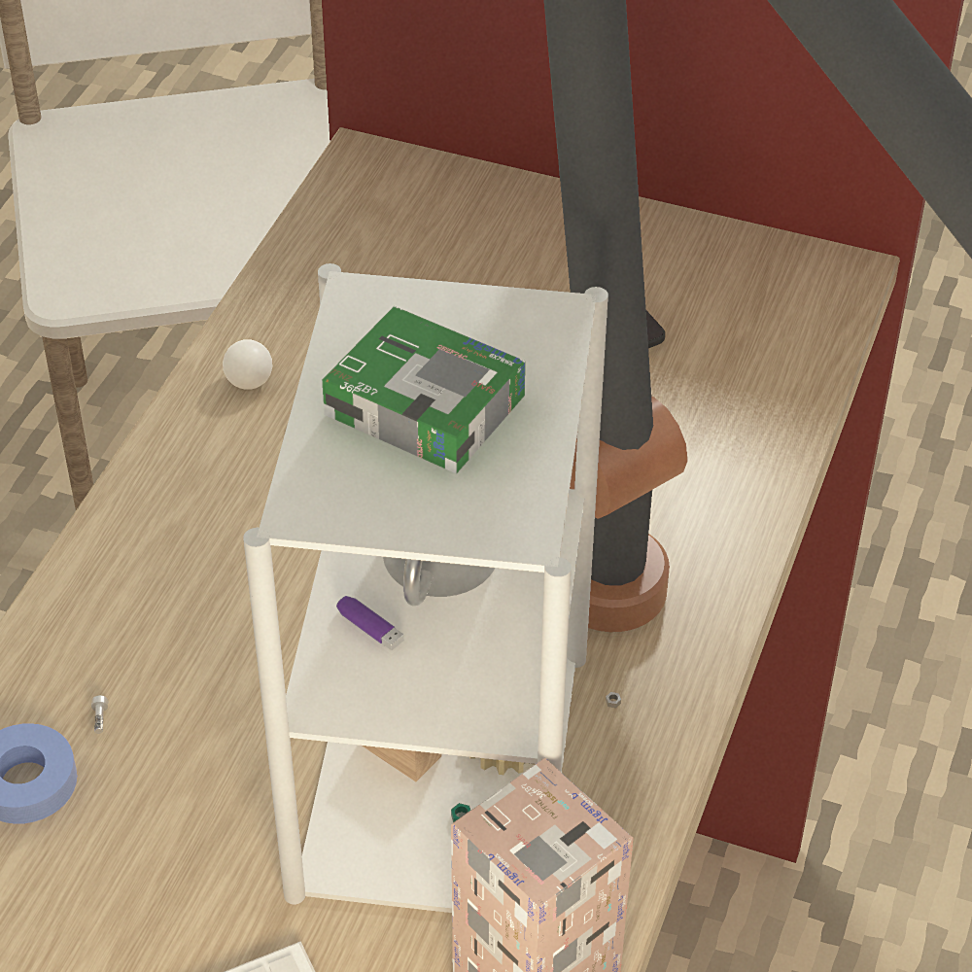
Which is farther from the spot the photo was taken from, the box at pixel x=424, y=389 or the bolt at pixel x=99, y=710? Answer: bolt
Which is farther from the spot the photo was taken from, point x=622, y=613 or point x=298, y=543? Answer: point x=622, y=613
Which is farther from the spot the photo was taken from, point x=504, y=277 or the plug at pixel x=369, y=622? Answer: point x=504, y=277
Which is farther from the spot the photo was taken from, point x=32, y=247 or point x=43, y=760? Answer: point x=32, y=247
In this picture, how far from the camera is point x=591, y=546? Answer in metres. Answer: 1.45
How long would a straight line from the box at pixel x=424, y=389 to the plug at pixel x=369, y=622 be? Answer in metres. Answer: 0.19
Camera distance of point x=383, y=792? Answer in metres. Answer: 1.46
